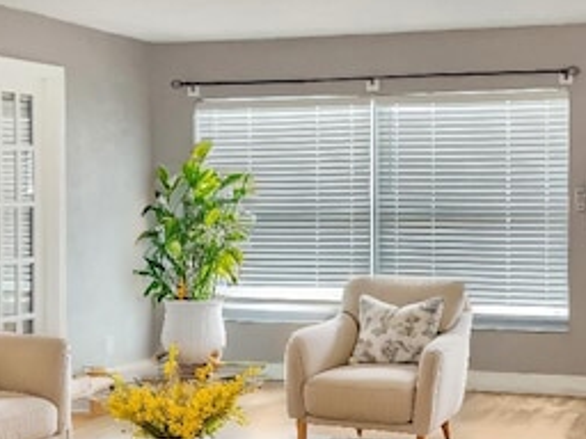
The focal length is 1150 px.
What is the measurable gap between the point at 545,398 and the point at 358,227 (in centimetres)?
184

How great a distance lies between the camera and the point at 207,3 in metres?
6.86

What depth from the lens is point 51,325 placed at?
7.44 meters

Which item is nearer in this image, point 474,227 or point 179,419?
point 179,419

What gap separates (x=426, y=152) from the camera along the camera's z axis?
26.3 ft

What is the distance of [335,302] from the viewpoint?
8.26 m

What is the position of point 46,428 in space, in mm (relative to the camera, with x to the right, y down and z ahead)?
(-1090, 931, 5123)

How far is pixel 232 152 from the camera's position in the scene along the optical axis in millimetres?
8594

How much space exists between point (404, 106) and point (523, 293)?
1.55 m

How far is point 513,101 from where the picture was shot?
25.4 feet

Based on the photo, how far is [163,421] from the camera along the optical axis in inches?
142

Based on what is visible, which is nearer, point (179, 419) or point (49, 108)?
point (179, 419)

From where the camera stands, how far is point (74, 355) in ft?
25.1

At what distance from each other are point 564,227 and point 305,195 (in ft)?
6.23

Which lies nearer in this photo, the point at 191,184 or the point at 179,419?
the point at 179,419

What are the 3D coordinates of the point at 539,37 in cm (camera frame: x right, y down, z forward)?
(162, -119, 763)

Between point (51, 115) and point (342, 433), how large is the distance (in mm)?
2818

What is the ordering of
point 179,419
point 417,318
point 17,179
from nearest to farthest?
point 179,419 → point 417,318 → point 17,179

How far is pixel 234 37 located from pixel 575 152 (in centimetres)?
253

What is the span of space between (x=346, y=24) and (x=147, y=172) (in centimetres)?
194

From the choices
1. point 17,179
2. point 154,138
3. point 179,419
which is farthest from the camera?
point 154,138

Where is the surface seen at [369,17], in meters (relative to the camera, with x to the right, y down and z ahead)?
(0.49, -1.26, 7.36)

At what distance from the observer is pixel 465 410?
6.96 m
